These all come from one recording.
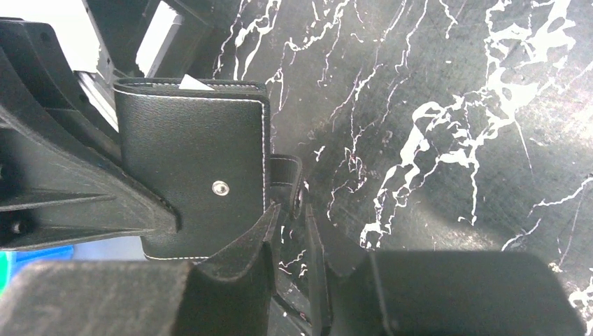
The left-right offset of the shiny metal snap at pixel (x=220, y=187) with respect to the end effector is 0.037 m left.
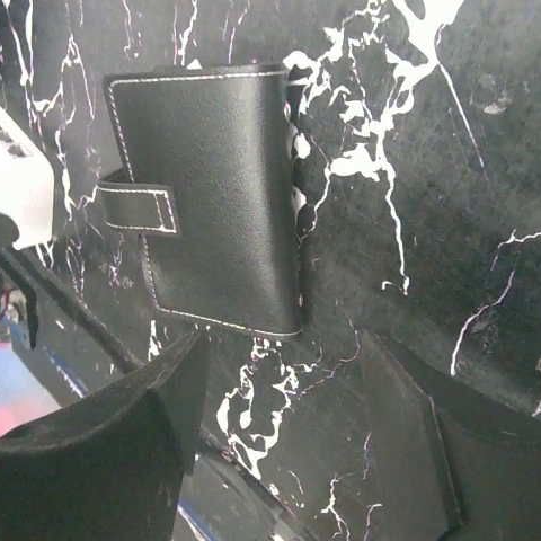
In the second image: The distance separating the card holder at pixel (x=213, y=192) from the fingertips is 0.065 m.
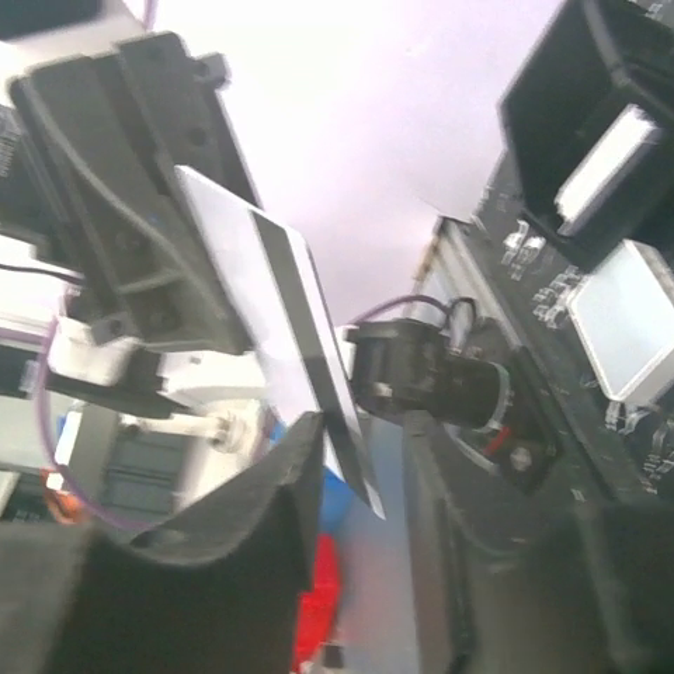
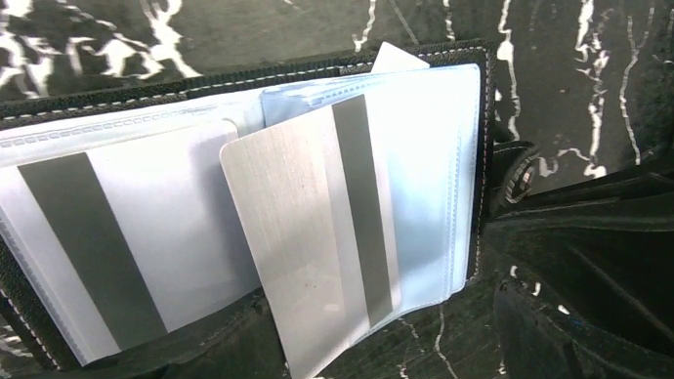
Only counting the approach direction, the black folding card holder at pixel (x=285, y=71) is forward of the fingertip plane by 0.033 m.
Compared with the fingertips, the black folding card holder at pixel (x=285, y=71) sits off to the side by 0.030 m left.
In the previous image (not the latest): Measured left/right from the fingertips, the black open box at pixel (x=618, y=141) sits 0.165 m right.
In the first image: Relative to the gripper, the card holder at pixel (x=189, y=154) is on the left.
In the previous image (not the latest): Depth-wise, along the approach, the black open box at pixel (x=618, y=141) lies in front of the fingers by 0.268 m.
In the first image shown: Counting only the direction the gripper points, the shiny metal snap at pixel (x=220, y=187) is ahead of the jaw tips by 0.014 m.
